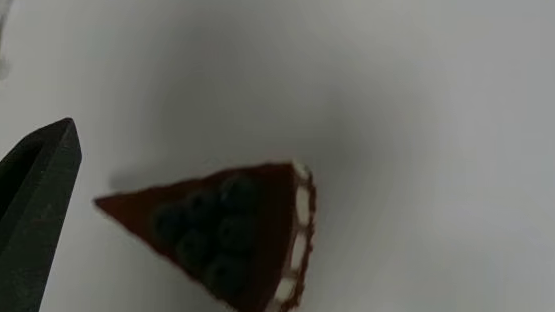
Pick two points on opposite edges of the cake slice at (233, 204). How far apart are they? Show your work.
Real span ≈ 5.6 cm
Edge pixels: (183, 270), (264, 164)
Span in the image = sqrt((264 - 183)^2 + (270 - 164)^2) = 133 px
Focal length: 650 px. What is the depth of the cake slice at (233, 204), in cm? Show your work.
Distance = focal length * real span / span in the image = 650 * 5.6 / 133 = 27.4 cm
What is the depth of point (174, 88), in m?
0.340
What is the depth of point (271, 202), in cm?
27.1
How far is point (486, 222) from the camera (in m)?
0.304
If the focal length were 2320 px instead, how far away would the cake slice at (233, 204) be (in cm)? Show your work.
Distance = focal length * real span / span in the image = 2320 * 5.6 / 133 = 97.7 cm
